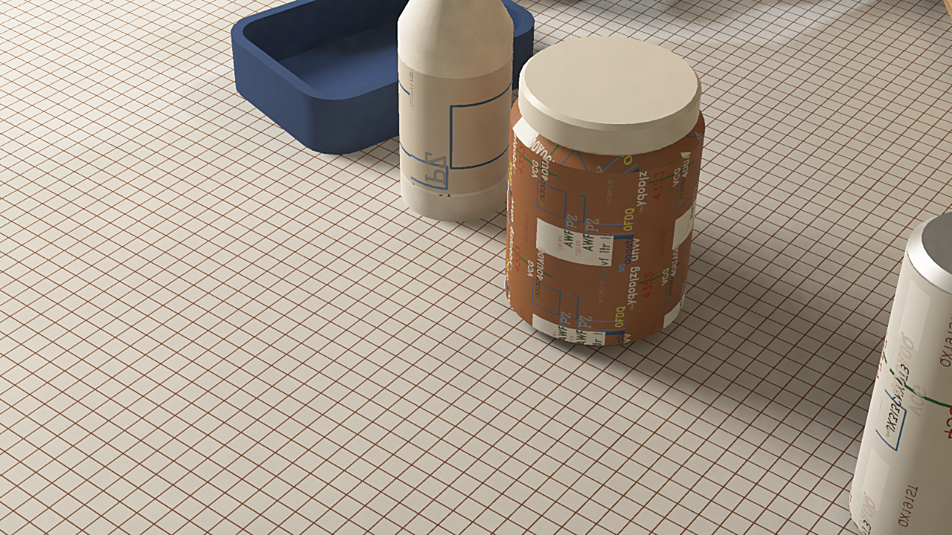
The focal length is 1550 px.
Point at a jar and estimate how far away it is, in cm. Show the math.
Location: (602, 189)
Opposite edges: (600, 346), (610, 37)
Span in the image = sqrt((610 - 600)**2 + (346 - 37)**2) = 309 px
Physical span ~ 13.5 cm
Depth = focal length * physical span / span in the image = 1550 * 13.5 / 309 = 67.7 cm
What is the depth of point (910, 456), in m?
0.557
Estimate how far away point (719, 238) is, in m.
0.755
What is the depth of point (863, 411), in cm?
65.8
